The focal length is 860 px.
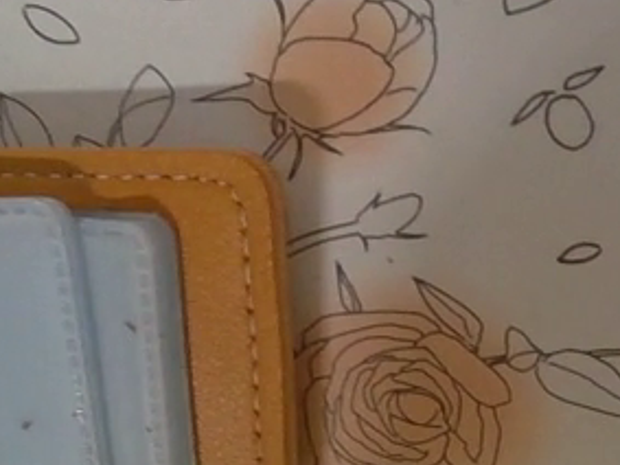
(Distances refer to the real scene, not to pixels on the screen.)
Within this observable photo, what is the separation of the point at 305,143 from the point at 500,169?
0.021 metres

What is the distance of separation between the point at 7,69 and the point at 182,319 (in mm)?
37

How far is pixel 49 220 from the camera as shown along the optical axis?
0.302 feet

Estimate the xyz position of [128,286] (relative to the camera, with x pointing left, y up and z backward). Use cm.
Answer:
(1.9, -0.6, -9.3)

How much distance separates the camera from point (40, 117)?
104mm

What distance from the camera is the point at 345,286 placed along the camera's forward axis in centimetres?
9.6

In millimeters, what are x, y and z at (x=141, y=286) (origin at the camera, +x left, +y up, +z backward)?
(18, -6, -92)

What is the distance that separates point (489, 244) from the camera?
91mm

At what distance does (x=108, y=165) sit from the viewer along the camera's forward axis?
0.097 meters

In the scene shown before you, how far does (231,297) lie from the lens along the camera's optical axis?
0.309ft

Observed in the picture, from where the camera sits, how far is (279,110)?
0.095 m

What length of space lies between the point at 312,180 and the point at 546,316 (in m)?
0.029

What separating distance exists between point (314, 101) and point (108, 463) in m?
0.047

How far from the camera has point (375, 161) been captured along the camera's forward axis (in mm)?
93

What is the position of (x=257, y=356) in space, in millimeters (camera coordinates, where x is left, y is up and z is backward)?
(6, -14, -95)

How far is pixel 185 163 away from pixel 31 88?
2.3 centimetres

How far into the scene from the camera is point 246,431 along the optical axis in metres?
0.097

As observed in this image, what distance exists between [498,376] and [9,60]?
67 mm
